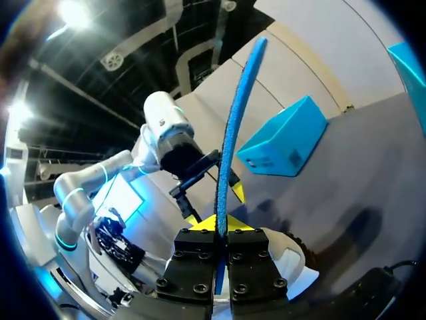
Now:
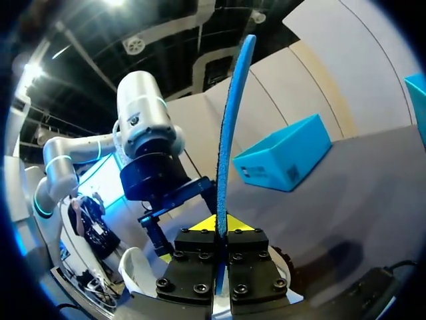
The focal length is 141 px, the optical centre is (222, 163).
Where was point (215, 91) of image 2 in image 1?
[204, 86]
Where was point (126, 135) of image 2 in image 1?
moved
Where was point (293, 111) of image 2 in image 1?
[287, 94]
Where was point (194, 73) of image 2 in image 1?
[178, 73]
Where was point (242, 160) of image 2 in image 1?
[246, 153]
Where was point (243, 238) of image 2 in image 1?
on the gripper
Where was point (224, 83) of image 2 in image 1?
[212, 77]
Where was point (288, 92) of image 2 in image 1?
[276, 73]
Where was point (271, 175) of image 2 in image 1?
[275, 163]
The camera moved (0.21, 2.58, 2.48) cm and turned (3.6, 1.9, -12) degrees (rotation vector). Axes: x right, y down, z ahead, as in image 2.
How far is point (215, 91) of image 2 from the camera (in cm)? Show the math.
In image 1: (204, 86)
Lens distortion: too large to triangulate
Estimated depth ≈ 191.2 cm
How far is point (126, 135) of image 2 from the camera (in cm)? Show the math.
In image 1: it moved, so can't triangulate
Estimated depth ≈ 17.2 cm
